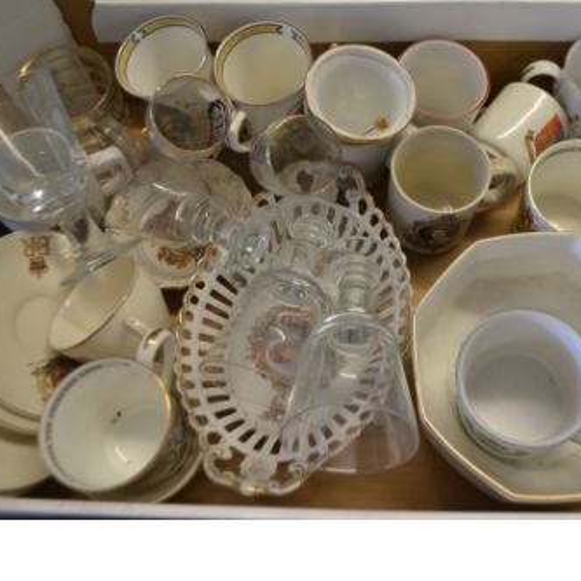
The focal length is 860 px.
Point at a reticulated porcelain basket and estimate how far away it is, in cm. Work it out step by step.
Pixel: (205, 339)
Edge pixels: (208, 475), (355, 189)
Span in pixels = √((355 - 208)² + (475 - 189)²) = 322 px
Physical span ≈ 22.0 cm
Depth = focal length · physical span / span in pixels = 860 · 22.0 / 322 = 58.8 cm
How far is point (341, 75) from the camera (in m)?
0.681
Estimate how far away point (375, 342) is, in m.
0.533
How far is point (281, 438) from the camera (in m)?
0.565
